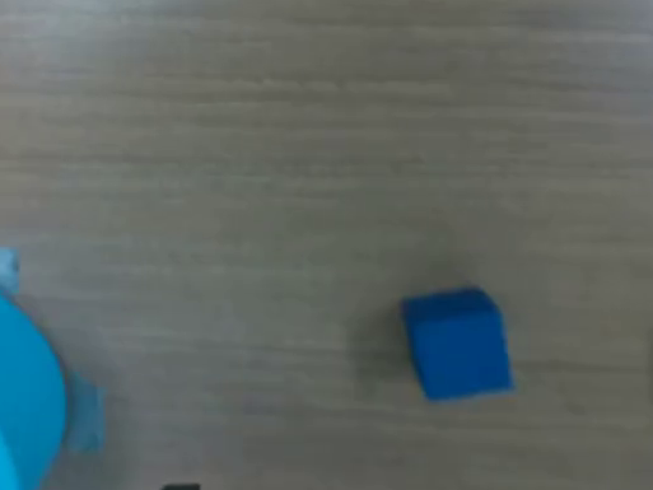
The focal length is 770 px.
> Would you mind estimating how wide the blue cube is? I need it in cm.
Approx. 2.7 cm
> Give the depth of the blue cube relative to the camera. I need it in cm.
Approx. 23.1 cm
